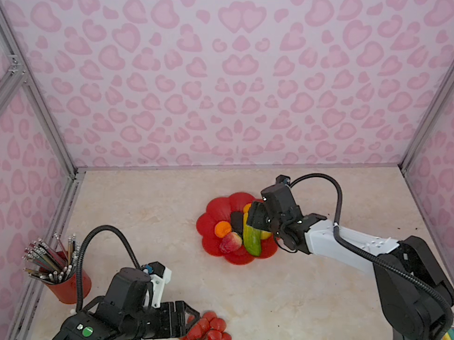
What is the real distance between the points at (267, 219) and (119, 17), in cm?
63.3
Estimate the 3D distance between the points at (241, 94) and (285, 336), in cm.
69.2
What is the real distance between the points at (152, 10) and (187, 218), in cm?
58.4
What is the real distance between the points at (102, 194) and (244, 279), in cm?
56.2
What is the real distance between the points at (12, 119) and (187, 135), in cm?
50.5
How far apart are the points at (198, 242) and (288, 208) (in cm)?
34.7
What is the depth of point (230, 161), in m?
1.26
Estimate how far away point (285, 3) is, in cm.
87.0
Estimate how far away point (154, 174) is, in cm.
122.4
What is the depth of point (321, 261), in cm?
99.6
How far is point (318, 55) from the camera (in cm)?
97.0
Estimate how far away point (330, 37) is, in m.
0.93
